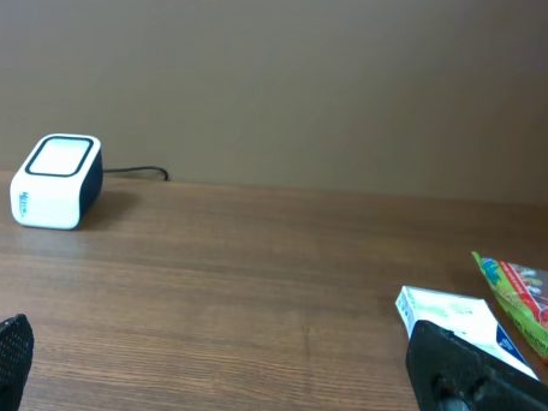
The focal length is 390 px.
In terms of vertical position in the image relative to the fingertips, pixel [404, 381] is further down.
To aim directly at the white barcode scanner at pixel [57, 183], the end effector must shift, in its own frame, down.
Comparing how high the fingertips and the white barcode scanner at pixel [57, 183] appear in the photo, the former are lower.
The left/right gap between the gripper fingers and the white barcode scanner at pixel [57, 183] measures 8.0 in left.
